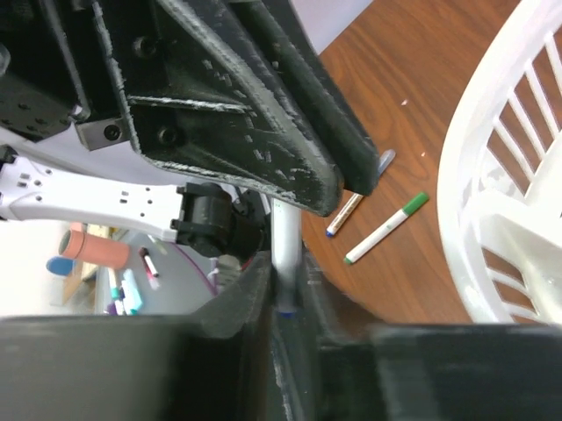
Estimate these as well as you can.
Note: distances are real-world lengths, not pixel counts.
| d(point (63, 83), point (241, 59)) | 16 cm |
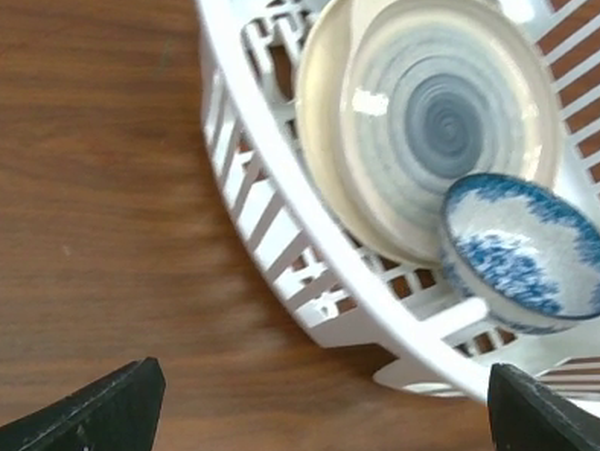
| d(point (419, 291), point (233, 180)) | 15 cm |
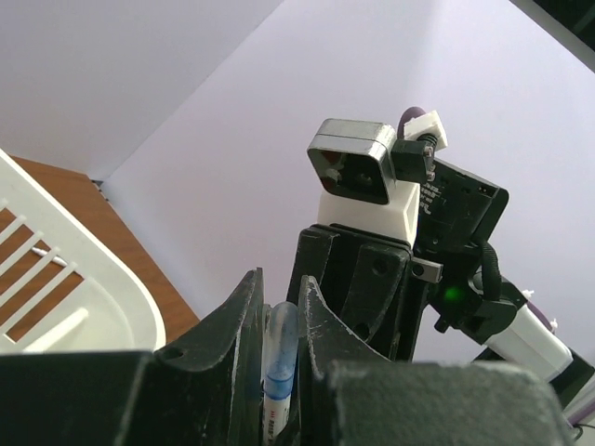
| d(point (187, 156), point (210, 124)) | 9 cm |
